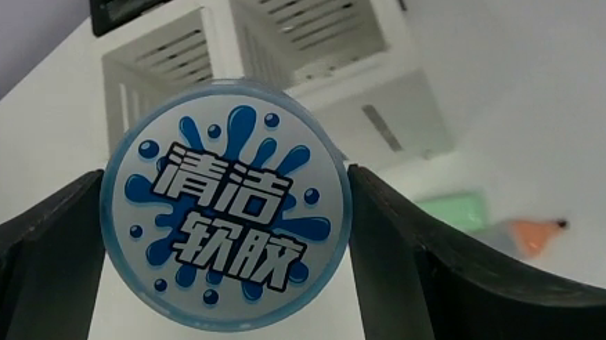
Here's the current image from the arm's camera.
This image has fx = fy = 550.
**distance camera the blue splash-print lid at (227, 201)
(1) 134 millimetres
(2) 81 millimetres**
1

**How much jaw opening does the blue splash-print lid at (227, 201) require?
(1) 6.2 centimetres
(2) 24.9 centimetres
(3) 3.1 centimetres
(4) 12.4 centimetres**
1

